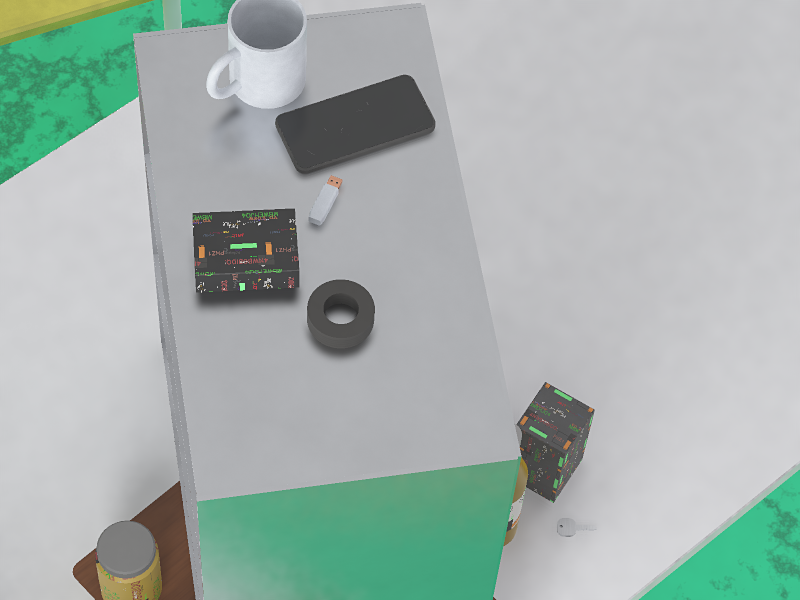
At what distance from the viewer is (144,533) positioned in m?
2.551

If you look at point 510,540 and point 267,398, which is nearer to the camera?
point 267,398

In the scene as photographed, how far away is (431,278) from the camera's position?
214.9cm

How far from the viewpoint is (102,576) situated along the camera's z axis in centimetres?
255.5

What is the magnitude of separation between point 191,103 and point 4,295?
0.677 metres

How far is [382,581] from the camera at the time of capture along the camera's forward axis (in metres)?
2.247

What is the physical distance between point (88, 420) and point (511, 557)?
519 millimetres

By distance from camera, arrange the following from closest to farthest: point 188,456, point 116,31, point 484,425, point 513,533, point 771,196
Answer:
1. point 484,425
2. point 188,456
3. point 513,533
4. point 771,196
5. point 116,31

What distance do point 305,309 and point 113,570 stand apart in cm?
54.0

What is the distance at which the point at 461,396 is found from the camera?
2.089 meters

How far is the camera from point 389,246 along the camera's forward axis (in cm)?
216.4

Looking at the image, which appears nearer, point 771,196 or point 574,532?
point 574,532

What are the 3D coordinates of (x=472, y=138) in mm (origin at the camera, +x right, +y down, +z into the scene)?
(92, -204, 2968)

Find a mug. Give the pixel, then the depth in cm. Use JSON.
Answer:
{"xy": [262, 67], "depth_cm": 217.7}

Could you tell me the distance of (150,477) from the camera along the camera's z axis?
2712mm

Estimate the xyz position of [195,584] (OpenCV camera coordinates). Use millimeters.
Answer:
(-230, 320, 2641)

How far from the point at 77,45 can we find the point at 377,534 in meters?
2.111

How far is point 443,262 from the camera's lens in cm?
215.8

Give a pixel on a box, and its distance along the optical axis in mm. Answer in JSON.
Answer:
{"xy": [553, 439], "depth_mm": 2616}
